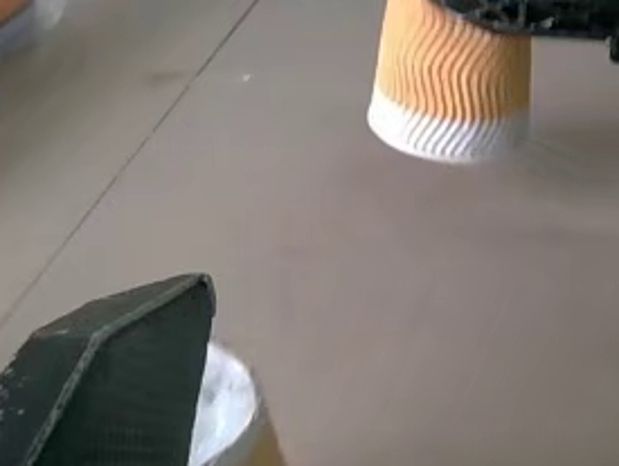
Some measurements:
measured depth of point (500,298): 0.332 m
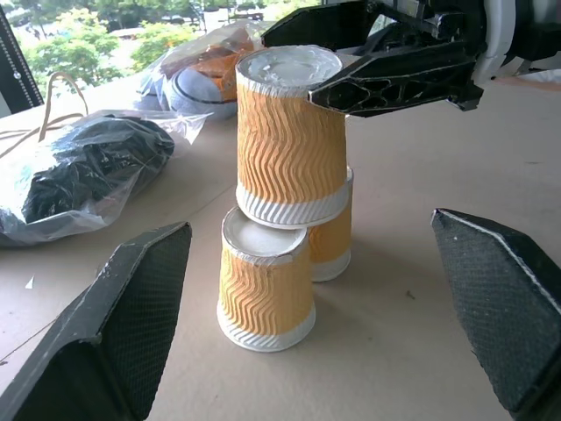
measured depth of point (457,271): 0.090 m
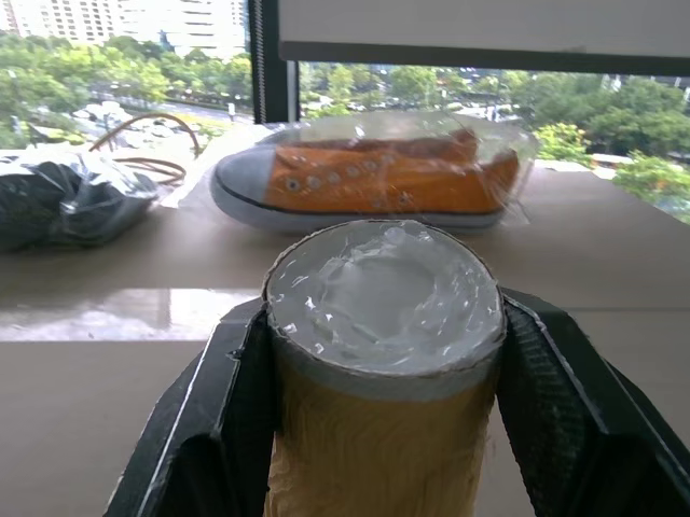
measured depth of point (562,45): 0.712 m
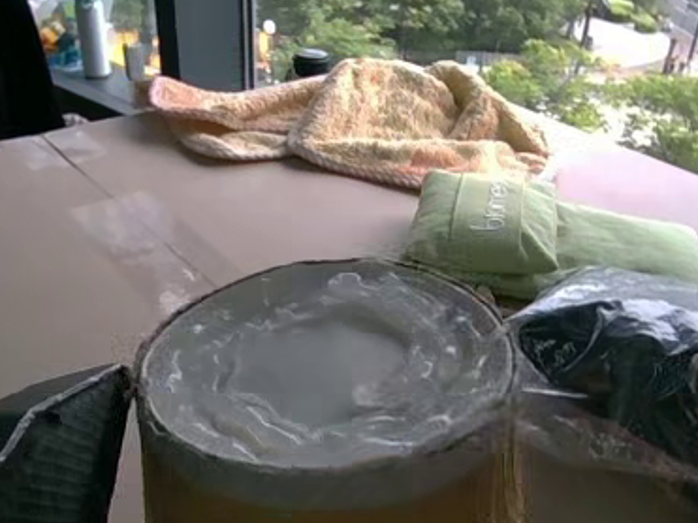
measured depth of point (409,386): 0.090 m
